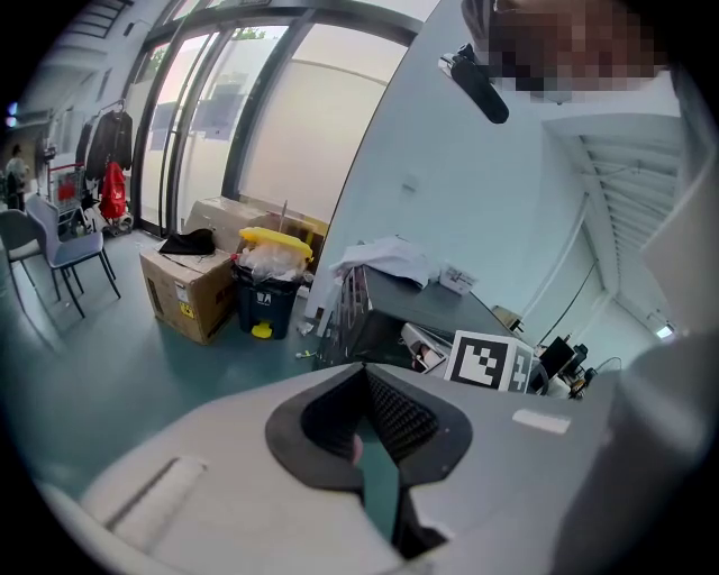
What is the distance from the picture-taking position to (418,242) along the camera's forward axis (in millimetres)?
1097

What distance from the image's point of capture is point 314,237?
154.5cm

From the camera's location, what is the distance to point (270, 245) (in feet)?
2.49

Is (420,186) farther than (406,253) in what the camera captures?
Yes

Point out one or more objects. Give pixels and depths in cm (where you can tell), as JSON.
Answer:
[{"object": "cardboard box", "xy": [185, 290]}, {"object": "yellow-lidded bin", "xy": [270, 294], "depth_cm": 84.3}]

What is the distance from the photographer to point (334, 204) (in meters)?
1.25

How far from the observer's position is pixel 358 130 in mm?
983

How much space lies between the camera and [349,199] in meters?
0.95

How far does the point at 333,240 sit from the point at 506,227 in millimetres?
1313

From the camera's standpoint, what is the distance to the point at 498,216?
1010mm

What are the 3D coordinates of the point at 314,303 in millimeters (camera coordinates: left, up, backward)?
(370, -137, -1273)

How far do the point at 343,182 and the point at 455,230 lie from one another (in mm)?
893

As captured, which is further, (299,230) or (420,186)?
(299,230)

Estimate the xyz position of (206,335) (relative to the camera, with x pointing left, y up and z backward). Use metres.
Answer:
(0.887, -0.281, -0.747)

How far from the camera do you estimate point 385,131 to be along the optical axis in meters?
0.77

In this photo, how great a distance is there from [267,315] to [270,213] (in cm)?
72.2

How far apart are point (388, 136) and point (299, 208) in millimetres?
838

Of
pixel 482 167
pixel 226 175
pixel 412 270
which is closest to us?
pixel 412 270
